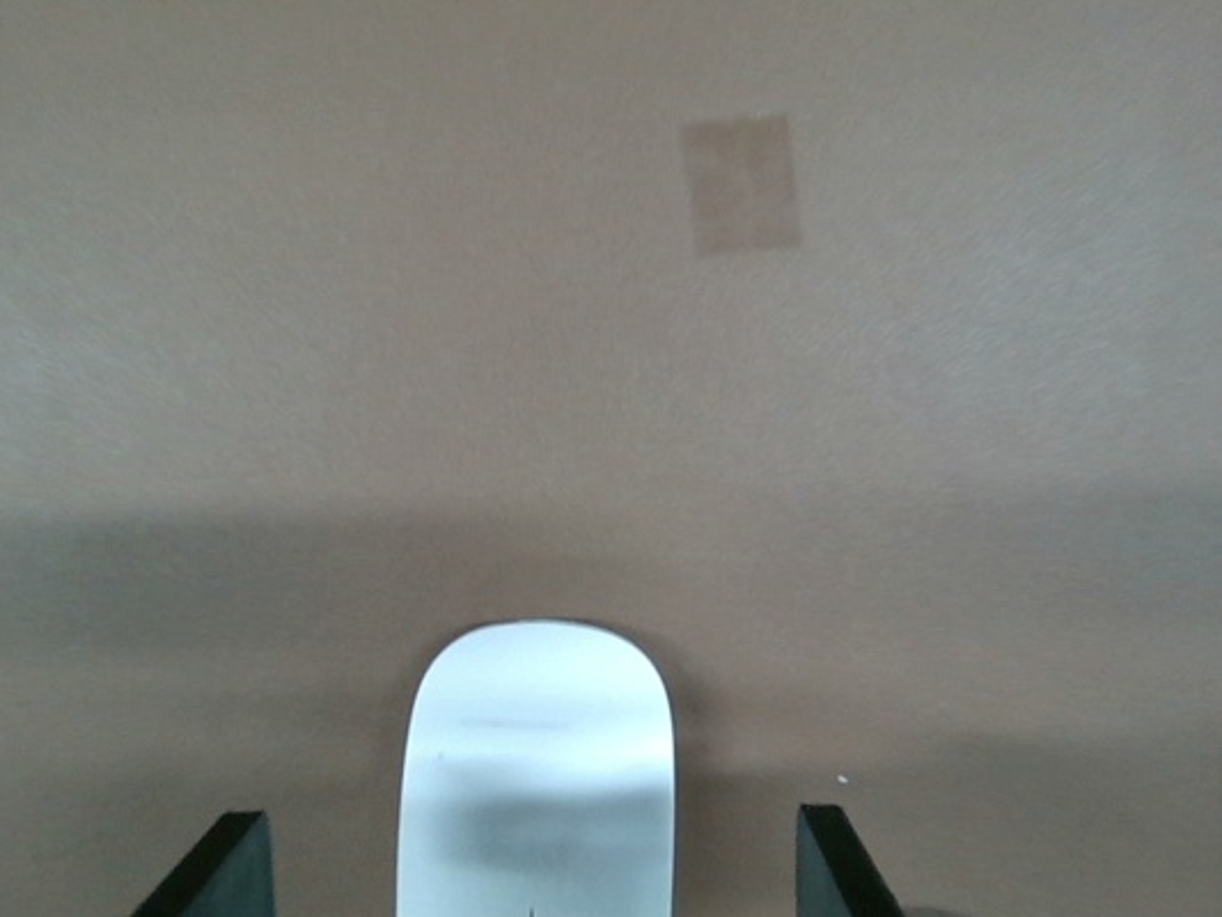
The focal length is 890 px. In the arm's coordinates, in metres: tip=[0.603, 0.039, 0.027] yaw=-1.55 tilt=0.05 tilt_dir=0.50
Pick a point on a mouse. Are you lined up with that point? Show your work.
Mouse: at (537, 831)
Going straight down, the gripper lands at: (548, 777)
Offset right in the picture ≈ -0.003 m
Offset up in the picture ≈ -0.012 m
Picture right, in the arm's axes = (cos(yaw), sin(yaw)) = (cos(-1.55), sin(-1.55)) = (0.021, -1.000)
Picture up, in the arm's axes = (-sin(yaw), cos(yaw)) = (1.000, 0.021)
Move = offset right * picture right + offset up * picture up = -0.003 * (0.021, -1.000) + (-0.012) * (1.000, 0.021) = (-0.012, 0.003) m
Target = tip + move = (0.603, 0.039) + (-0.012, 0.003) = (0.591, 0.042) m
Length of the move = sqrt((-0.012)^2 + 0.003^2) = 0.012 m
Lined up (within 0.02 m)? 0.012 < 0.02, so yes
